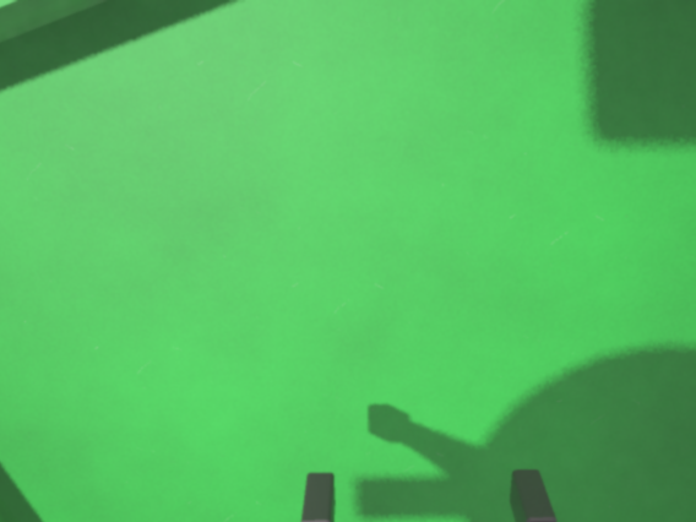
According to the camera on the gripper, do we move up or down to point at the tray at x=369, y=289?
Answer: up
sideways offset the tray vs gripper
Answer: 11mm left
What's the left-right and up-down distance between where the gripper is pointing and the point at x=567, y=292?
Answer: 37mm right, 29mm up
Measure how far the point at x=420, y=308 is from the gripper's fingertips.
Answer: approximately 43mm
Exercise: find the lateral displacement from the fingertips to the point at x=618, y=136.
Answer: 43mm right
In image space from the wrist cam, does the gripper go up or down toward the point at x=618, y=136?
Answer: up
